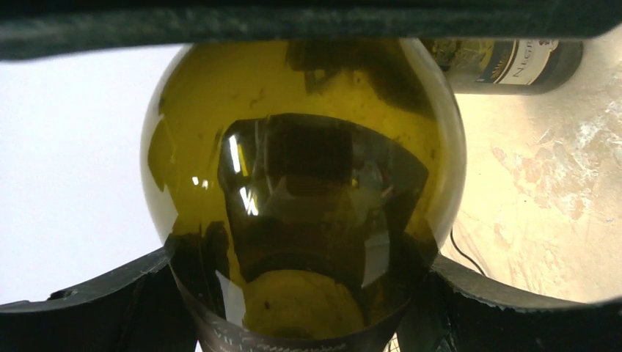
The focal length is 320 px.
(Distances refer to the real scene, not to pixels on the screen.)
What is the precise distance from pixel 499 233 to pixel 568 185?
10.0 cm

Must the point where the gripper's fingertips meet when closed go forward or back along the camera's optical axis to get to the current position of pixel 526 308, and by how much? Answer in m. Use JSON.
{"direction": "back", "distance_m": 0.094}

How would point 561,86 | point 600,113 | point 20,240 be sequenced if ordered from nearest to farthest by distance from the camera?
point 600,113 → point 561,86 → point 20,240

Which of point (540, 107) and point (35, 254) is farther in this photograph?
point (35, 254)

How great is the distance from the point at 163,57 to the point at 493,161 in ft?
1.95

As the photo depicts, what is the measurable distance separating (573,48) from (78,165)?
695 millimetres

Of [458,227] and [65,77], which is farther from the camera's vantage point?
[65,77]

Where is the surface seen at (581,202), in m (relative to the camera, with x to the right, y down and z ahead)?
(0.270, 0.024, 0.317)

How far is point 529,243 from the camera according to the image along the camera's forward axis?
0.36 meters

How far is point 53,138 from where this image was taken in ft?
1.71

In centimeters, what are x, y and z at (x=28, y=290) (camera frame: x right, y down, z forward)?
(-44.9, 17.3, 48.7)

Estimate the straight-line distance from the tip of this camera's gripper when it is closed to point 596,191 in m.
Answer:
0.32

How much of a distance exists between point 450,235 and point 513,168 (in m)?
0.14

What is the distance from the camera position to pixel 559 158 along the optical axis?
329 mm

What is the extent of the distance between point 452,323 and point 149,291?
0.08 metres

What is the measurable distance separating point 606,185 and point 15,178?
30.72 inches

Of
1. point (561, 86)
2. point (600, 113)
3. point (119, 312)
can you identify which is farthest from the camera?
point (561, 86)

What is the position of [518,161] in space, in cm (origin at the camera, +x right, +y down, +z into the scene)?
(23.7, -2.0, 36.5)

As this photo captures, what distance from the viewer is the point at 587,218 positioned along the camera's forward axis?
0.31 m

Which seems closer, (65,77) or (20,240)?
(20,240)

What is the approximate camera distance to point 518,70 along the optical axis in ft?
0.85

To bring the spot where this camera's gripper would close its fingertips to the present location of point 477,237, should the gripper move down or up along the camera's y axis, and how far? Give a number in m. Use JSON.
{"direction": "down", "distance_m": 0.056}

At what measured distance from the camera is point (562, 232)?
1.098 feet

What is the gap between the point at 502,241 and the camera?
39.3cm

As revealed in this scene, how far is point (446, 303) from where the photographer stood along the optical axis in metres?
0.08

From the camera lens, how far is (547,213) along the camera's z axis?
13.58 inches

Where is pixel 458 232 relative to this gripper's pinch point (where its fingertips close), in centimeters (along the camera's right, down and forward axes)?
(21.2, 5.3, 30.0)
